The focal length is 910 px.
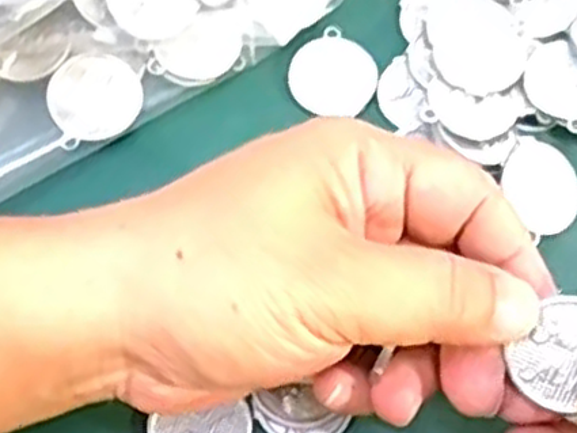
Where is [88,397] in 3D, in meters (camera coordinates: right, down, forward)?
(-0.050, 0.045, 0.226)

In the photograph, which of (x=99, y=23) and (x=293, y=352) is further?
(x=99, y=23)

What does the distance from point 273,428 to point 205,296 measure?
0.081 metres

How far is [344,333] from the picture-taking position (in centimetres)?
20.1

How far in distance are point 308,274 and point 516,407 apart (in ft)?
0.241

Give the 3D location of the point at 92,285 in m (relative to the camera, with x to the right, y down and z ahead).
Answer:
(-0.044, 0.015, 0.203)

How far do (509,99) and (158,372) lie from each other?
0.492ft

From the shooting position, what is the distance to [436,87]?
29.4cm

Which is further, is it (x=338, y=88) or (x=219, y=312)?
(x=338, y=88)

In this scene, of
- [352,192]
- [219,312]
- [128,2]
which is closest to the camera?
[219,312]

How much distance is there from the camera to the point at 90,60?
11.77 inches

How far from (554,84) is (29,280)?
18.2 cm

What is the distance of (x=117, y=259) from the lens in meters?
0.203

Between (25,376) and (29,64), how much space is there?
129mm

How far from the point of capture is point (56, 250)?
0.685 feet

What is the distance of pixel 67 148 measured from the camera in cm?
29.2

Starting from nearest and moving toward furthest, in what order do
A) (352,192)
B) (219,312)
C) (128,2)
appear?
(219,312), (352,192), (128,2)

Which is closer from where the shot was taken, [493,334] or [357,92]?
[493,334]

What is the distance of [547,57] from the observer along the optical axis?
0.303 metres

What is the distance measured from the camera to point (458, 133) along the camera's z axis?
0.290 m

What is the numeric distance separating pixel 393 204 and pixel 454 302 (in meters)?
0.031

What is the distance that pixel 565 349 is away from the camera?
0.722 feet

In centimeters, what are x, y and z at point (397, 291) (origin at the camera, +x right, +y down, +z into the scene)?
(2.4, 1.7, 20.2)
